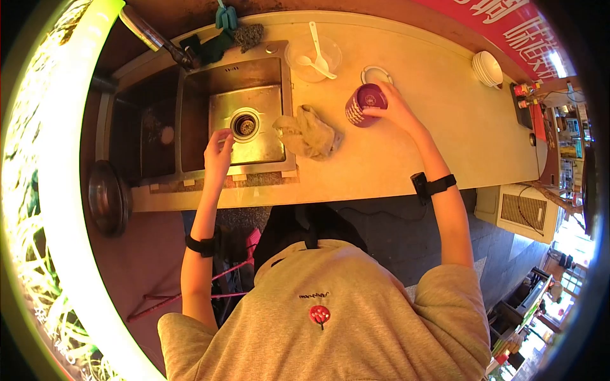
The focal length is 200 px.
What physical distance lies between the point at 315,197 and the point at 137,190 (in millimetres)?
603

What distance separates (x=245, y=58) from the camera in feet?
1.533

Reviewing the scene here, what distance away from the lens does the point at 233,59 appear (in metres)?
0.468

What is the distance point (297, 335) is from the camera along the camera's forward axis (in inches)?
6.44

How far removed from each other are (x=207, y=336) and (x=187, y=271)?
0.488ft

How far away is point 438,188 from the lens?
298mm

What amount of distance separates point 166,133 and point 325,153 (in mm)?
690

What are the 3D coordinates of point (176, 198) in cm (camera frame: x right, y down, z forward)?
(-38.0, 2.3, 51.4)

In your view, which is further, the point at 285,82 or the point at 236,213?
the point at 236,213

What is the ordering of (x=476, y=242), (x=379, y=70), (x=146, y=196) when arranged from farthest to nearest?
(x=476, y=242) → (x=146, y=196) → (x=379, y=70)

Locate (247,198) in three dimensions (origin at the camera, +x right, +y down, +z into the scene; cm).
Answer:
(-14.1, 1.9, 51.4)

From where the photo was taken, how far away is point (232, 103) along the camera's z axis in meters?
0.669

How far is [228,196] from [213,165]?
20.1 cm

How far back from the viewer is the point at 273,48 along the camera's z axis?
466 millimetres

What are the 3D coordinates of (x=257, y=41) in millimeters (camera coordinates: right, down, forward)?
(-124, -439, 438)

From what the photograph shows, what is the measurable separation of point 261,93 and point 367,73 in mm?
398

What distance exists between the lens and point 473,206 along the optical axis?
1.393 metres

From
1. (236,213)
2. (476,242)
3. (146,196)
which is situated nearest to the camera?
(146,196)

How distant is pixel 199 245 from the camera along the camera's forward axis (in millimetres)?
311

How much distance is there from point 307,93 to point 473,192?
1.904 metres

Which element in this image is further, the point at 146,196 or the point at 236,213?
the point at 236,213

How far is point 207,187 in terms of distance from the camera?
32.5 centimetres

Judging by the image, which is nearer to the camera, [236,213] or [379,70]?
[379,70]
